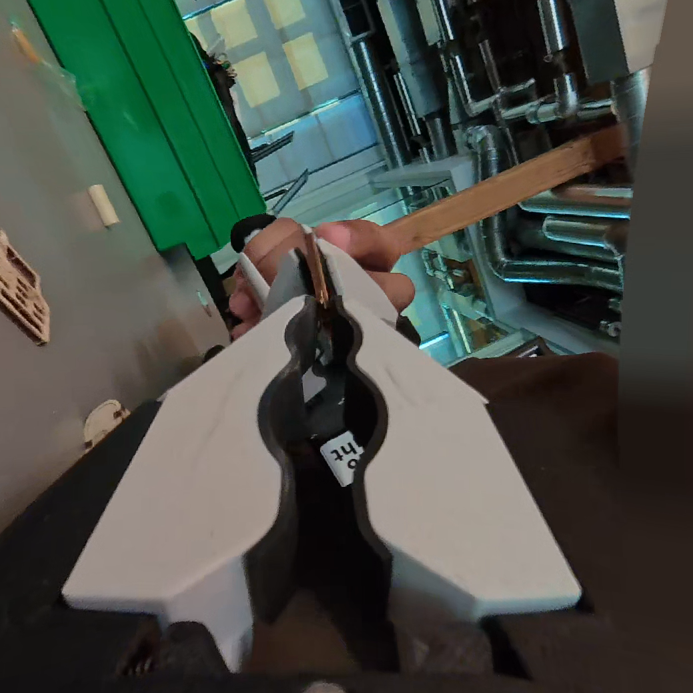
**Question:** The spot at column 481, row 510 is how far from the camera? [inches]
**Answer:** 3.0 inches.

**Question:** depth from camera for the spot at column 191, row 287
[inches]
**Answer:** 21.7 inches.

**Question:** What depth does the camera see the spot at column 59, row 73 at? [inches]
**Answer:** 14.9 inches.

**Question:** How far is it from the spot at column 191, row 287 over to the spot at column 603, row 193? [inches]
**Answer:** 110.1 inches.

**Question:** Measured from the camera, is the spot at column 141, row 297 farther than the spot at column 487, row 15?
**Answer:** No.

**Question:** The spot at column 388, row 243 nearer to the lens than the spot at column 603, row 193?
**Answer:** Yes.

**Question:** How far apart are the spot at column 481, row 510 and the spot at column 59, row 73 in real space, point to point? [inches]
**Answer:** 17.1 inches.

